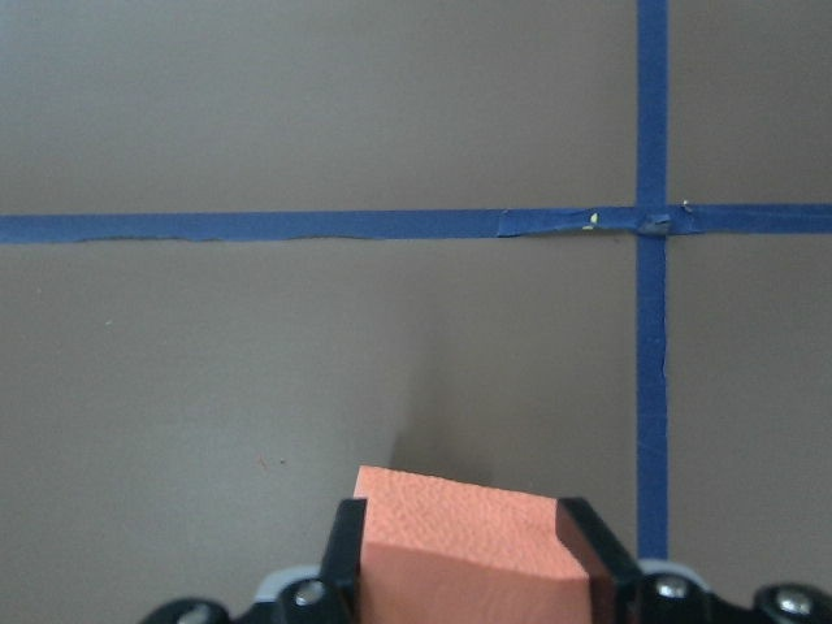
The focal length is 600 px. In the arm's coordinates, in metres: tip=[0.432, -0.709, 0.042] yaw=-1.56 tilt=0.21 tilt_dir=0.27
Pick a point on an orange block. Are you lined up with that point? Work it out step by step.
Orange block: at (455, 553)
Spot straight below the gripper: (464, 533)
Error right in the image ≈ -0.002 m
Error up in the image ≈ 0.001 m
Image right, in the arm's axes = (cos(yaw), sin(yaw)) = (cos(-1.56), sin(-1.56)) = (0.011, -1.000)
Image up, in the arm's axes = (-sin(yaw), cos(yaw)) = (1.000, 0.011)
Move = error right × image right + error up × image up = -0.002 × (0.011, -1.000) + 0.001 × (1.000, 0.011) = (0.001, 0.002) m
New position = tip + move = (0.432, -0.709) + (0.001, 0.002) = (0.433, -0.707) m
Length of the move = √(0.001² + 0.002²) = 0.002 m
Lined up (within 0.02 m)? 0.002 < 0.02, so yes
